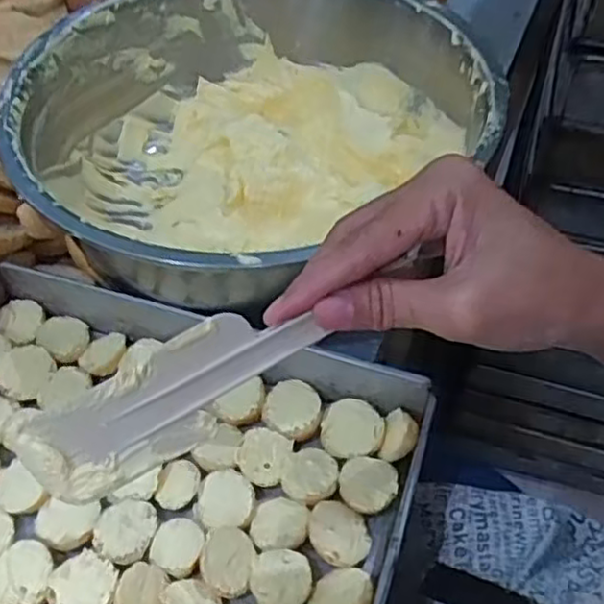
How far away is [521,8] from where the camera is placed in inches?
41.70

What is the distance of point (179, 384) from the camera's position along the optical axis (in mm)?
255

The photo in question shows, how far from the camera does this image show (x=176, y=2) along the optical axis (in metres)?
0.66

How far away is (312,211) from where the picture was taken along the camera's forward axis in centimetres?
62.5

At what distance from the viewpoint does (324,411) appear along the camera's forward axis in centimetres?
49.7

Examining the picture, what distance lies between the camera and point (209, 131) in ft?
2.19

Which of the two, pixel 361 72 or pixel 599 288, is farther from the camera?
pixel 361 72

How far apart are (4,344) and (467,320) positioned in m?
0.40

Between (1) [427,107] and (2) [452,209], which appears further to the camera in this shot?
(1) [427,107]

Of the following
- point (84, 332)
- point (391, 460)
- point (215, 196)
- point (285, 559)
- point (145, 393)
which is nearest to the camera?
point (145, 393)

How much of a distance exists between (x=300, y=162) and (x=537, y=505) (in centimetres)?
35.2

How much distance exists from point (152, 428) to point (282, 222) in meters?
0.39

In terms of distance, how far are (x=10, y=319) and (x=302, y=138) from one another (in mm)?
323

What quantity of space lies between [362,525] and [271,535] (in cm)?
5.9

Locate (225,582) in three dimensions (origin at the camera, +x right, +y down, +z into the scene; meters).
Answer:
(-0.047, 0.172, 0.415)

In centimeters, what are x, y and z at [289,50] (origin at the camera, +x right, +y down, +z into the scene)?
(-1.3, -25.4, 70.5)

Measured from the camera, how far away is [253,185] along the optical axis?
604 millimetres

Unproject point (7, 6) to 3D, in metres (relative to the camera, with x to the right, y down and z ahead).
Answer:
(-0.273, -0.274, 0.631)

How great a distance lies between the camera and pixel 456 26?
1.940 ft

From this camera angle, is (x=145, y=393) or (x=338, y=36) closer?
(x=145, y=393)

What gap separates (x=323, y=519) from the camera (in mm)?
440

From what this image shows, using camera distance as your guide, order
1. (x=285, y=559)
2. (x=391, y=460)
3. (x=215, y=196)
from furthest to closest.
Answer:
1. (x=215, y=196)
2. (x=391, y=460)
3. (x=285, y=559)

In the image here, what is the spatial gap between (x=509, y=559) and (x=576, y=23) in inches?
15.15
